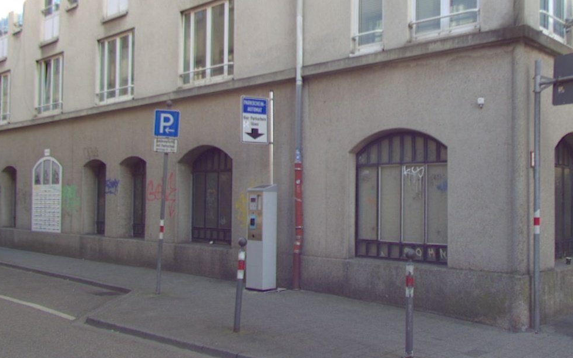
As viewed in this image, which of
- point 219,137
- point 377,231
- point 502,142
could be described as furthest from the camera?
point 219,137

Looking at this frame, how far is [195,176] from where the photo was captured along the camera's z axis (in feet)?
41.6

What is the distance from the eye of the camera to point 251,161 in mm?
10295

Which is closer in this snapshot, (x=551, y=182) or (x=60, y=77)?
(x=551, y=182)

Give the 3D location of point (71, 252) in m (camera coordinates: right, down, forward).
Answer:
(-5.32, 1.78, 14.94)

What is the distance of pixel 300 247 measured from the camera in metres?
9.45

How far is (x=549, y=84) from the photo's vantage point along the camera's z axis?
6.95 metres

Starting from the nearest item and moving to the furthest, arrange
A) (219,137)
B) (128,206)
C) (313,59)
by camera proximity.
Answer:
(313,59) < (219,137) < (128,206)

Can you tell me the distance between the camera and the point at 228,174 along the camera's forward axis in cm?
1148

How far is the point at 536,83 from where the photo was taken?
7.28 meters

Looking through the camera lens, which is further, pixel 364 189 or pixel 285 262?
pixel 285 262

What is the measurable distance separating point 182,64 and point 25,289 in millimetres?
5069

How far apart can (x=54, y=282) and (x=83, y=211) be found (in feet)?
10.1

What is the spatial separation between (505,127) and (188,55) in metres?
6.88

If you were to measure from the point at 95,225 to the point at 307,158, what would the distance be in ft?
25.3

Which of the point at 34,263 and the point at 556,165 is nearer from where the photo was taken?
the point at 556,165

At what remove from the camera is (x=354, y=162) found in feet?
29.5

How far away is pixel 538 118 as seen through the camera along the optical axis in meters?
7.08

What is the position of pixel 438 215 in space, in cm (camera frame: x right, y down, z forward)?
(213, 49, 807)

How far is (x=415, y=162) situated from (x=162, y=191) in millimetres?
5980

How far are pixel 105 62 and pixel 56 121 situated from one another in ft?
8.13

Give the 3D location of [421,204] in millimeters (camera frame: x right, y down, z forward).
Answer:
(1945, 355, 8277)

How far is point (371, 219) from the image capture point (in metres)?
8.87
